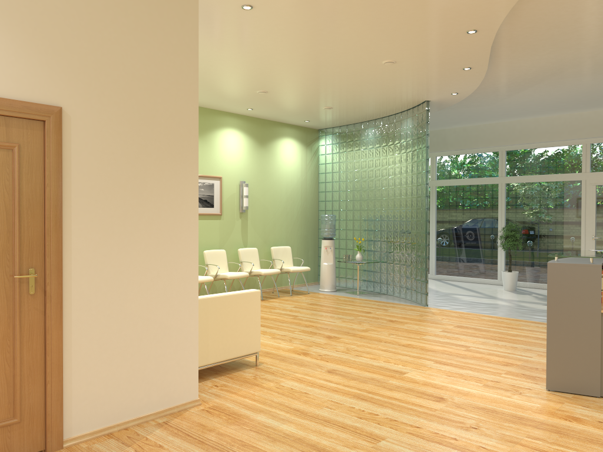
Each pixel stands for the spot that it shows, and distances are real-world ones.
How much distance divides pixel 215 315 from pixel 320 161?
7053 millimetres

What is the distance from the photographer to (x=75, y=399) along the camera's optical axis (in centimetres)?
332

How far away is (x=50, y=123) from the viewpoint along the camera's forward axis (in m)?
3.17

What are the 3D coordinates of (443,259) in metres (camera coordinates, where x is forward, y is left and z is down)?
(12.22, -3.33, 0.78)

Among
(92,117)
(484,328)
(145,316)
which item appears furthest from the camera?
(484,328)

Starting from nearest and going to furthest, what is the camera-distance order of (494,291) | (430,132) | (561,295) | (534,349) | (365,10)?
(561,295) → (365,10) → (534,349) → (494,291) → (430,132)

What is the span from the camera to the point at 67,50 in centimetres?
325

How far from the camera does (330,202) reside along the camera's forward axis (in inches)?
436

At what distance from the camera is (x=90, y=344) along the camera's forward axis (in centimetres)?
338

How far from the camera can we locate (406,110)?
30.3ft

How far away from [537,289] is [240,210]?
20.5 ft

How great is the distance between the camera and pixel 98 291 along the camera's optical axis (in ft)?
11.2

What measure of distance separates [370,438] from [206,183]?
644 cm

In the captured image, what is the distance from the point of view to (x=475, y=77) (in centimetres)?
706

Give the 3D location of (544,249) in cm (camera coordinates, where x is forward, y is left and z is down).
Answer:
(1070, -499, 49)

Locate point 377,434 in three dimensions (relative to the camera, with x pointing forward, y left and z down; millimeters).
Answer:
(3478, -504, 1390)

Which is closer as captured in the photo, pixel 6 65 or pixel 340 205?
pixel 6 65

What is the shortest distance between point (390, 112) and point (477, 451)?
7.07 m

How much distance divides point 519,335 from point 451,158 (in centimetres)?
639

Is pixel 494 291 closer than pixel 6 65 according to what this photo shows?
No

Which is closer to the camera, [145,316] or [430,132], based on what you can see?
[145,316]

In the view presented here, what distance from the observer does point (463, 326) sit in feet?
22.9

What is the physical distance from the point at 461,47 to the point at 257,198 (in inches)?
203
